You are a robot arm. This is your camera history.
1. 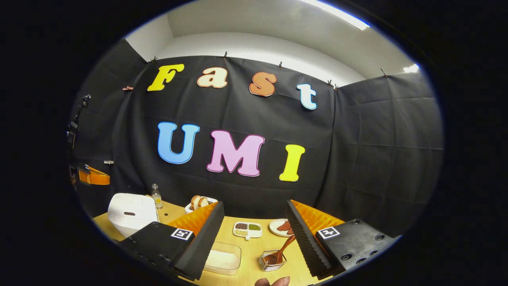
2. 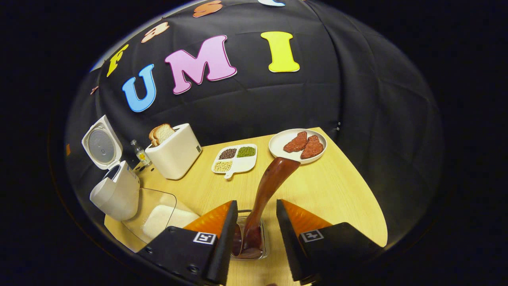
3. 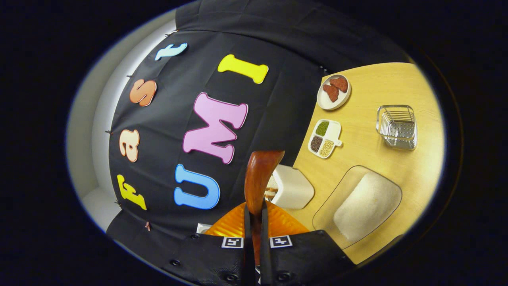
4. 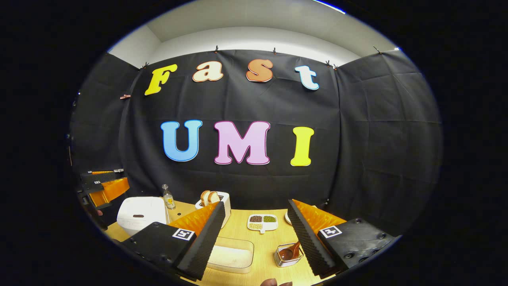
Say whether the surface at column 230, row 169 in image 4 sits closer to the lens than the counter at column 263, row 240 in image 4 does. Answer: Nope
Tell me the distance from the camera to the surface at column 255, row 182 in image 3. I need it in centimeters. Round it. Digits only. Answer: 10
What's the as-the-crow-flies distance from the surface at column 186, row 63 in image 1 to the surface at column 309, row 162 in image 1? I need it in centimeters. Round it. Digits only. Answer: 140
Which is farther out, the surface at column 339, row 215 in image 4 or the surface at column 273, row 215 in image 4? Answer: surface at column 339, row 215 in image 4
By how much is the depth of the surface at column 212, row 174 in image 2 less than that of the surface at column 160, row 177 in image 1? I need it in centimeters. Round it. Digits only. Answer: 32
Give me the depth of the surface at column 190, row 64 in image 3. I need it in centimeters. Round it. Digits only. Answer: 56
